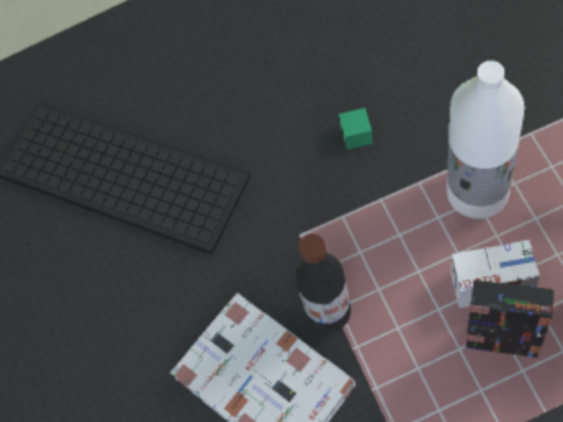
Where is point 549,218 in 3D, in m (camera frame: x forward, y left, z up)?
(1.361, -0.370, -0.011)

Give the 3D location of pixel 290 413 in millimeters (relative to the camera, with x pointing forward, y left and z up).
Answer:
(1271, -12, -254)

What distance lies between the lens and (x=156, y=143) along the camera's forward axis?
147.6 centimetres

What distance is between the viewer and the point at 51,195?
1.470 m

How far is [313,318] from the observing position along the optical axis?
1295 millimetres

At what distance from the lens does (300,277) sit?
120.5 centimetres

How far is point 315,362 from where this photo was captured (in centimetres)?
129.4

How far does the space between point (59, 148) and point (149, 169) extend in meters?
0.145

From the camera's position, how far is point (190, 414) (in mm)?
1316

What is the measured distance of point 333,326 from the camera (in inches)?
51.69

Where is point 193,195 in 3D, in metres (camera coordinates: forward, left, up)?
(1.429, 0.125, 0.023)

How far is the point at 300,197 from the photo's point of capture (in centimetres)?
142.5

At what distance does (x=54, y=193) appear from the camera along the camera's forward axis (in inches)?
57.57
